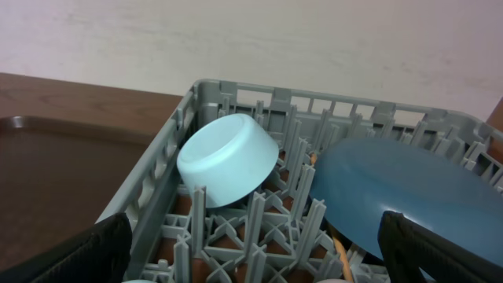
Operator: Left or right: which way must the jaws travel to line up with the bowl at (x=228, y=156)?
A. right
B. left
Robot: B
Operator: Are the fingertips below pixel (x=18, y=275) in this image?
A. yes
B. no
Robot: B
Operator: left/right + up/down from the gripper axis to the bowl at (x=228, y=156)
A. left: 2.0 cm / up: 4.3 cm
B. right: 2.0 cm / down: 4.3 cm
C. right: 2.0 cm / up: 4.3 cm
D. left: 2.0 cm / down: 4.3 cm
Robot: D
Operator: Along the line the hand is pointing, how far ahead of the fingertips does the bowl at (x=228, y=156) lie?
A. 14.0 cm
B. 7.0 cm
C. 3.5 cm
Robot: A
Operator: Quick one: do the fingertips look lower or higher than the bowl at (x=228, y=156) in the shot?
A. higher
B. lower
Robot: B
